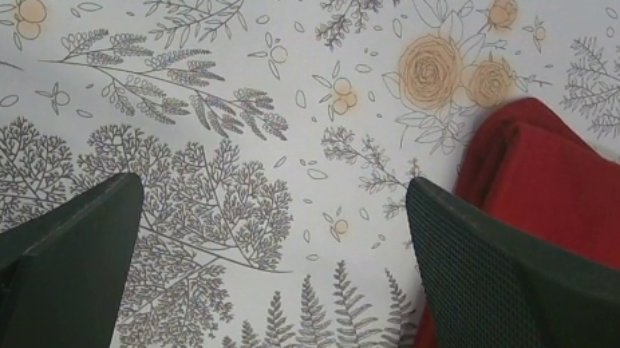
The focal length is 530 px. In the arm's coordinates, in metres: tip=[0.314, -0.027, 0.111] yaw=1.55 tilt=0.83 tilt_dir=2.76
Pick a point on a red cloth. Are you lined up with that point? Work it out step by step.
Red cloth: pixel (530, 173)
Spot straight below the gripper: (195, 141)
Gap right in the image ≈ 0.171 m
Gap up in the image ≈ -0.021 m
Image right, in the arm's axes = (cos(yaw), sin(yaw)) = (cos(1.55), sin(1.55)) = (0.021, 1.000)
Image up, in the arm's axes = (-sin(yaw), cos(yaw)) = (-1.000, 0.021)
Move = gap right × image right + gap up × image up = 0.171 × (0.021, 1.000) + (-0.021) × (-1.000, 0.021) = (0.025, 0.171) m
Goal = tip + move = (0.314, -0.027) + (0.025, 0.171) = (0.339, 0.144) m
Distance to move = √(0.025² + 0.171²) = 0.173 m
Lined up (within 0.02 m)? 0.173 ≥ 0.02, so no
